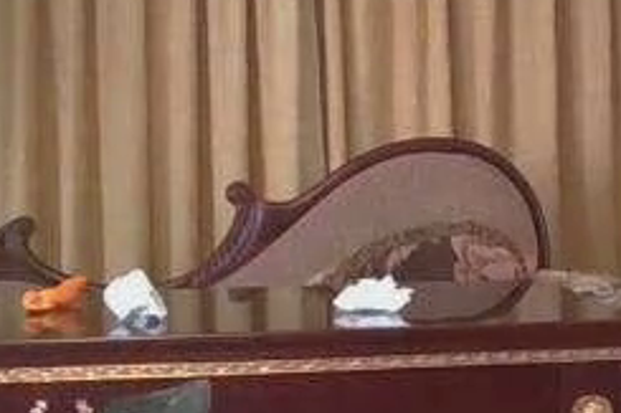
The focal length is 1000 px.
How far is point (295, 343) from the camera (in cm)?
101.1
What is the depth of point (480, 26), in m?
3.23
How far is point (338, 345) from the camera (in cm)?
101.3
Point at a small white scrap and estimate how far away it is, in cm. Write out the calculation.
Position in the image: (396, 302)
Opposite edges: (338, 295), (411, 295)
Size in pixels = 411 - 338 = 73 px
Physical size ~ 8.5 cm
Distance from the camera = focal length * physical size / size in pixels = 1000 * 8.5 / 73 = 116.4 cm
